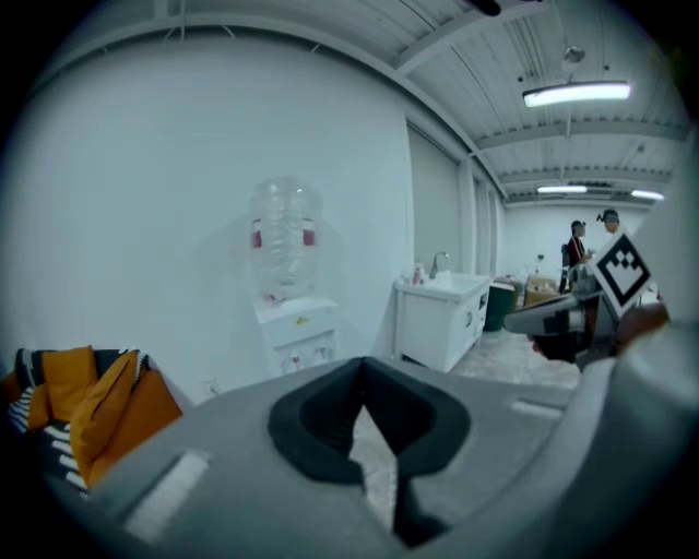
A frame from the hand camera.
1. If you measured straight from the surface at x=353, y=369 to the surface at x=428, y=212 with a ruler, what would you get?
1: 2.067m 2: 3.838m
1
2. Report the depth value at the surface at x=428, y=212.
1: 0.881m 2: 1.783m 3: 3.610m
2
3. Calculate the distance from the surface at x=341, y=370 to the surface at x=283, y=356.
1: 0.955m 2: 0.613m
2
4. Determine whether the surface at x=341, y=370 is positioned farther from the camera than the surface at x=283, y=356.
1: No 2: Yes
1
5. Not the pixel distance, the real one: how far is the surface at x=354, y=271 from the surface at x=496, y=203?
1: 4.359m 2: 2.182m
1
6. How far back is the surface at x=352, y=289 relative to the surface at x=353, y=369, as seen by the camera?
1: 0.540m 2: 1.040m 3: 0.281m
2
